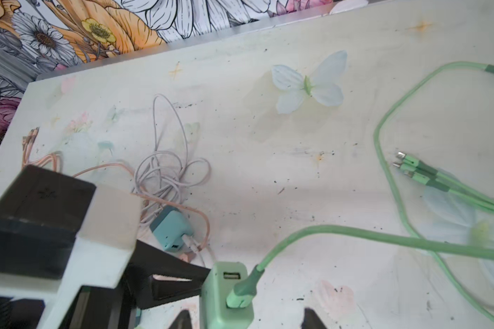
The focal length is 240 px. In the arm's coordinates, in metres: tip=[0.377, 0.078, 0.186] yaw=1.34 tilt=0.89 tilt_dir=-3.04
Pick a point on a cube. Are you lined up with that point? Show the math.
Cube: at (225, 315)
Spot straight below the gripper: (306, 297)
Offset right in the picture ≈ -0.030 m
Offset up in the picture ≈ -0.003 m
Picture right, in the arm's axes = (cos(yaw), sin(yaw)) = (cos(1.34), sin(1.34)) = (0.229, 0.973)
Picture up, in the arm's axes = (-sin(yaw), cos(yaw)) = (-0.973, 0.229)
Move = offset right * picture right + offset up * picture up = -0.030 * (0.229, 0.973) + (-0.003) * (-0.973, 0.229) = (-0.004, -0.030) m
New position = tip + move = (0.377, 0.078) + (-0.004, -0.030) = (0.373, 0.048) m
Length of the move = sqrt((-0.004)^2 + (-0.030)^2) = 0.030 m
Lined up (within 0.02 m)? 0.030 >= 0.02, so no
